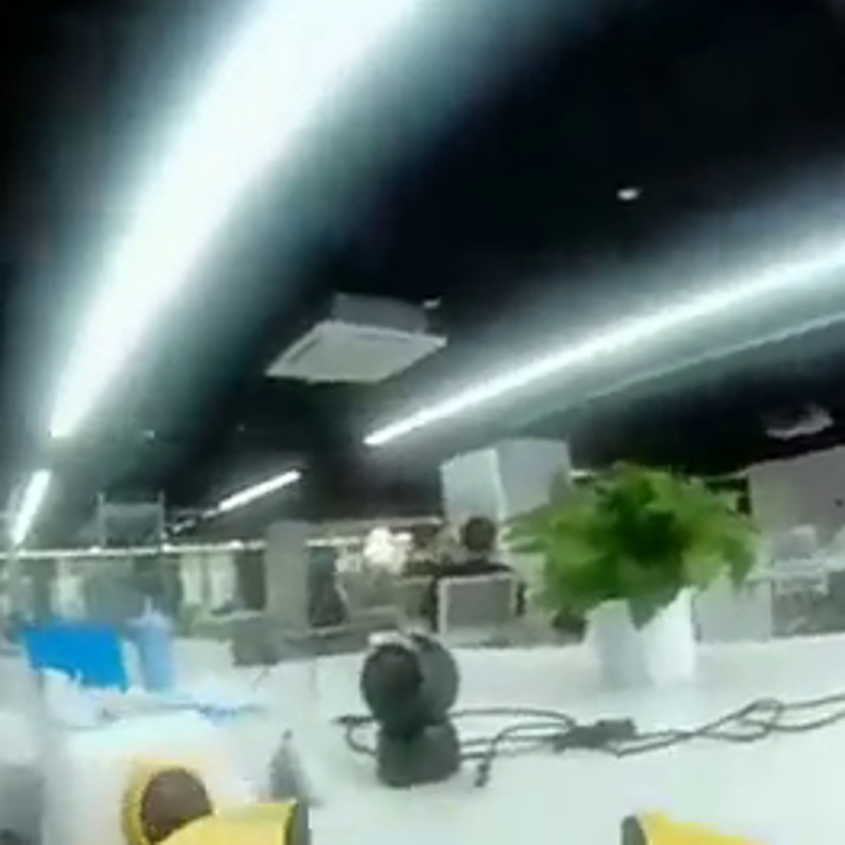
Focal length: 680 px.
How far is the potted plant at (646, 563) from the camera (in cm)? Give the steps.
True size ≈ 25.9 cm
Edges: (580, 615), (730, 498)
Size in pixels = √((730 - 580)² + (615 - 498)²) = 190 px
Distance from the camera = focal length · true size / size in pixels = 680 · 25.9 / 190 = 92.7 cm
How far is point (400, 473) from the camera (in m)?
5.406
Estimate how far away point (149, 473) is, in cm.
499.0
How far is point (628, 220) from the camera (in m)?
3.092
